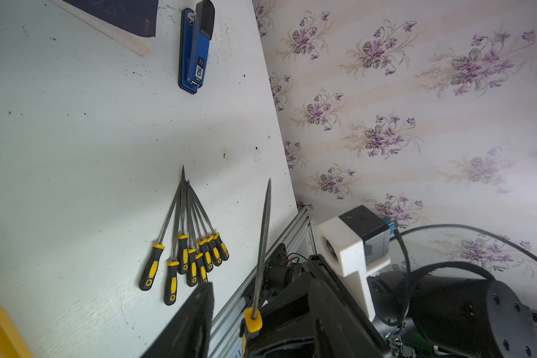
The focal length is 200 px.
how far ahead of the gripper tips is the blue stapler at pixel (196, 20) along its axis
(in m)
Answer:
0.390
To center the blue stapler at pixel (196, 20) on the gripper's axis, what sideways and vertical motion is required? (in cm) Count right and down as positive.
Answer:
(-12.3, -16.2)
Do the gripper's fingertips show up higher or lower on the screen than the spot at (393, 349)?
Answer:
higher
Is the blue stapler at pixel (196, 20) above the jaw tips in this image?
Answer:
yes
